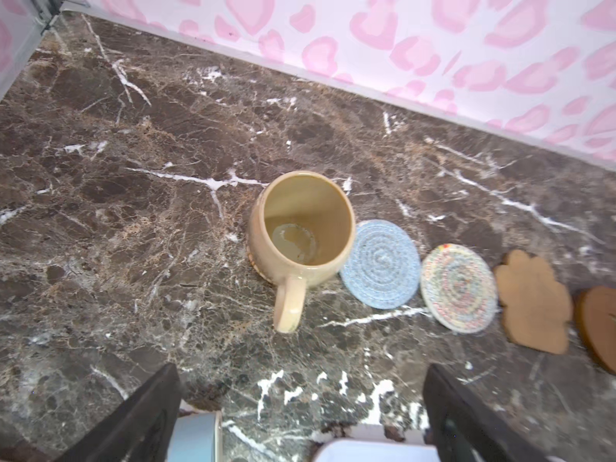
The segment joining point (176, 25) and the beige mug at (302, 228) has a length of 0.350 m.
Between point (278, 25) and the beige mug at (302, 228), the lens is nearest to the beige mug at (302, 228).
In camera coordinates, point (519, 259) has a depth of 0.370 m.
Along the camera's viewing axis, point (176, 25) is 0.382 m out.
